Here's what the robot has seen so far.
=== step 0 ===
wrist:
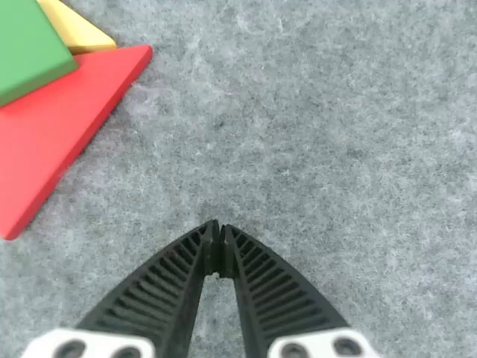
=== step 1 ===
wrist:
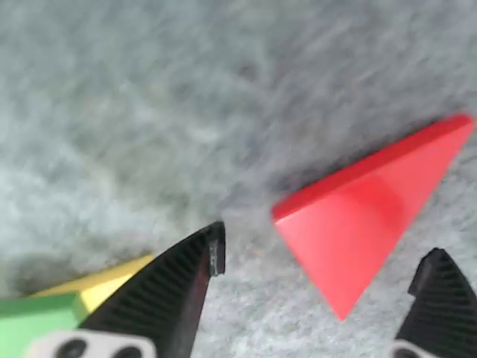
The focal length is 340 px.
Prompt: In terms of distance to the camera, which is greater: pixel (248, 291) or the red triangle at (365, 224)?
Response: Pixel (248, 291).

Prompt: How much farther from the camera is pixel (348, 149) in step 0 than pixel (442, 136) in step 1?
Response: 5.8 centimeters.

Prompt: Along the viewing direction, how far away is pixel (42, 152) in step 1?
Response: Approximately 10.6 centimeters.

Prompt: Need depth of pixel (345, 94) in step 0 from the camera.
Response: Approximately 16.4 centimeters.

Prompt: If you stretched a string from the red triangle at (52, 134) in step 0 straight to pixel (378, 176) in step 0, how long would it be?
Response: Approximately 14.2 centimeters.

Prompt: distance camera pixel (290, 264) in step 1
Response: Approximately 13.9 centimeters.

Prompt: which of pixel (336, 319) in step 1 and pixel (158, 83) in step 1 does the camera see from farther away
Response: Pixel (336, 319) in step 1.

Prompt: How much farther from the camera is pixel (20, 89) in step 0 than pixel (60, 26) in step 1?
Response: 4.1 centimeters.

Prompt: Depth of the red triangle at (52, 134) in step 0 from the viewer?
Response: Approximately 13.3 centimeters.

